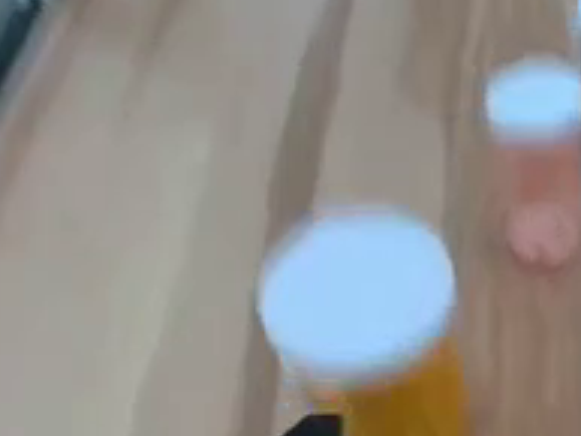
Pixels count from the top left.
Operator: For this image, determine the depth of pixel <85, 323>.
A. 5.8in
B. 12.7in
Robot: B
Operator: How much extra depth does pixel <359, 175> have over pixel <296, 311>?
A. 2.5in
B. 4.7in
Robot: B
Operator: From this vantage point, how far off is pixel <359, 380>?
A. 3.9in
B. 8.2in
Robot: B
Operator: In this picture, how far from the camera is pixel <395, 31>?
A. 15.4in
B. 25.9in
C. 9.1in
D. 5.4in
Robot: A
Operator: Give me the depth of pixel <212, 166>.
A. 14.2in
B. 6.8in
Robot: A
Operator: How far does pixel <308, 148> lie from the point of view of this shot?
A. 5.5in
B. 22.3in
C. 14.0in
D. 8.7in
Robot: C
